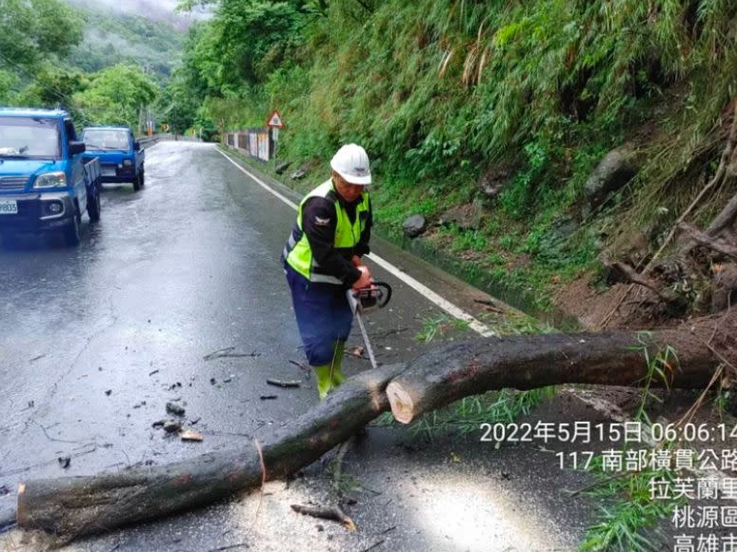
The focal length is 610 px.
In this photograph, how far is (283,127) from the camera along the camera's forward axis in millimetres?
25409

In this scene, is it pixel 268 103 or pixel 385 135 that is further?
pixel 268 103

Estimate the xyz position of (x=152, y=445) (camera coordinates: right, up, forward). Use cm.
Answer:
(-132, -104, 375)

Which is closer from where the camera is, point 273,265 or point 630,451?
point 630,451

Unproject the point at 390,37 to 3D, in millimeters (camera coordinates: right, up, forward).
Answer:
(543, 5789, 14780)

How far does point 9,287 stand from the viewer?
7049mm

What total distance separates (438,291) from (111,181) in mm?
13375

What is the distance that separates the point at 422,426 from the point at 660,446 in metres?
1.41

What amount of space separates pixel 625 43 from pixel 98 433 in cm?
672

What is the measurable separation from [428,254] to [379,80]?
21.9 ft

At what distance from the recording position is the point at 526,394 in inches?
168

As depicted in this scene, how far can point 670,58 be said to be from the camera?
6662 mm

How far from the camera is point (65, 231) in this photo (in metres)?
9.38

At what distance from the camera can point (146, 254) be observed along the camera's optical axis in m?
9.01

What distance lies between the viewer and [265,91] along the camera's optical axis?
35.2 meters

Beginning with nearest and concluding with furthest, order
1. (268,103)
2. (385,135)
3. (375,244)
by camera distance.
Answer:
(375,244)
(385,135)
(268,103)

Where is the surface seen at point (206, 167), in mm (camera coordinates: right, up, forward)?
(-7295, 4898, 27347)

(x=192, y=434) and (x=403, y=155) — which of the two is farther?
(x=403, y=155)

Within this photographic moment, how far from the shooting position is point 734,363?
3936 millimetres

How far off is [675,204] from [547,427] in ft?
10.5

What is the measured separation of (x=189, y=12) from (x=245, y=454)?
133 ft

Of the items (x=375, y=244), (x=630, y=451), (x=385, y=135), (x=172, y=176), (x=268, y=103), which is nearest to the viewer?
(x=630, y=451)

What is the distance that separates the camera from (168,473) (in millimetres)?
3059
